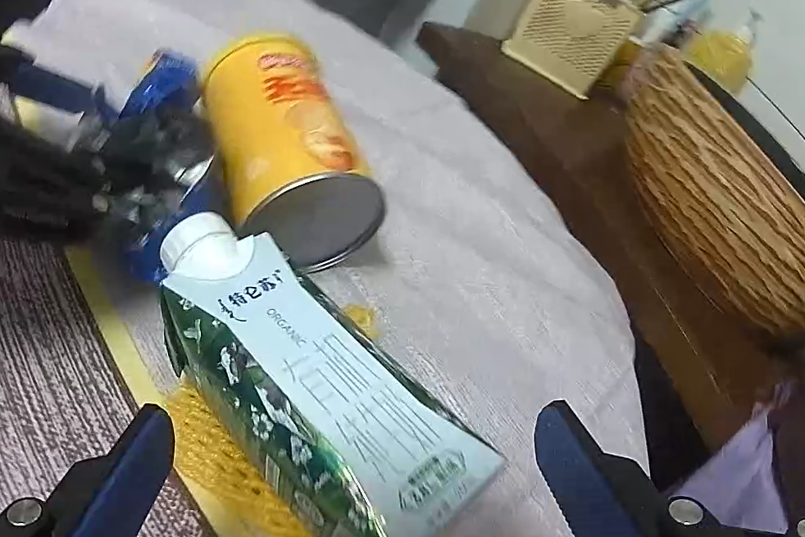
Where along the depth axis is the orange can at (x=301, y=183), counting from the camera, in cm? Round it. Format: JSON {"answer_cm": 19}
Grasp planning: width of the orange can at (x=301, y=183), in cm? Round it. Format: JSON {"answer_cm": 6}
